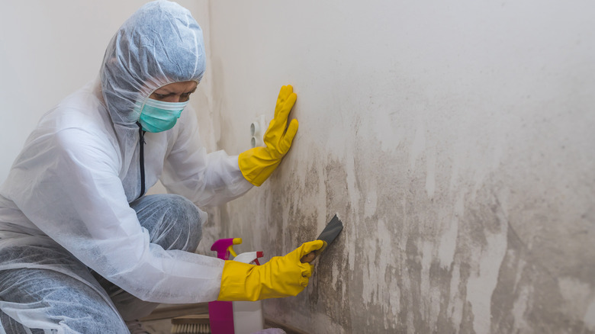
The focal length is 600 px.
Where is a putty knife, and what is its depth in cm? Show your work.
Position in the image: (325, 237)
Edges: (304, 262), (339, 220)
Size in pixels = sqrt((339 - 304)**2 + (262 - 220)**2) = 55 px
True size ~ 11.9 cm
Distance from the camera = focal length * true size / size in pixels = 600 * 11.9 / 55 = 129.8 cm
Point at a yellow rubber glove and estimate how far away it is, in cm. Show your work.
Position in the image: (268, 276)
Edges: (220, 290), (323, 244)
Size in pixels = sqrt((323 - 220)**2 + (290 - 244)**2) = 113 px
True size ~ 24.1 cm
Distance from the camera = focal length * true size / size in pixels = 600 * 24.1 / 113 = 128.0 cm
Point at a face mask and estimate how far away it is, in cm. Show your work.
Position in the image: (159, 114)
Edges: (139, 120), (187, 104)
Size in pixels = sqrt((187 - 139)**2 + (120 - 104)**2) = 51 px
True size ~ 10.6 cm
Distance from the camera = focal length * true size / size in pixels = 600 * 10.6 / 51 = 124.7 cm
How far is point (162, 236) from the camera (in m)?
1.408
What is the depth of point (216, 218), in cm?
194.6
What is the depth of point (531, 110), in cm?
93.6
